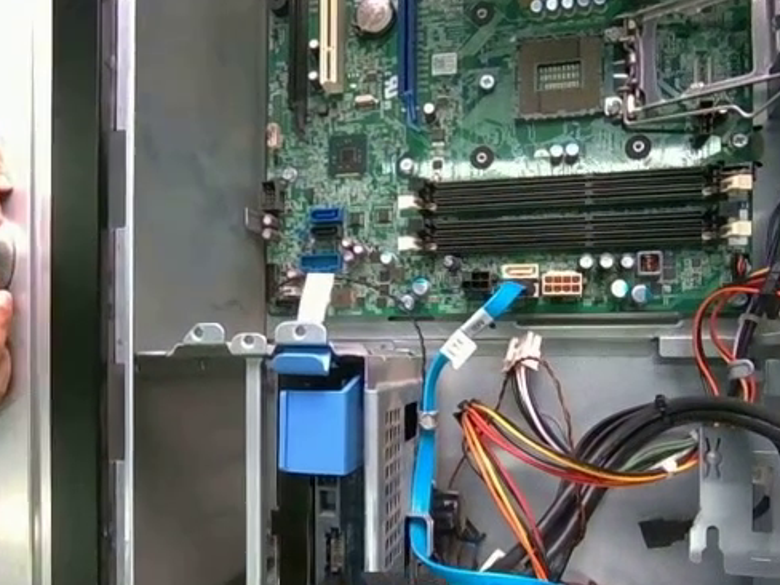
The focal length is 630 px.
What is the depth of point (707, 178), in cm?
28.9
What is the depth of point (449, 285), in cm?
32.9
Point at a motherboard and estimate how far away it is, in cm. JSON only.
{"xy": [537, 125], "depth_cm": 31.8}
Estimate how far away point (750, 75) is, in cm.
27.3
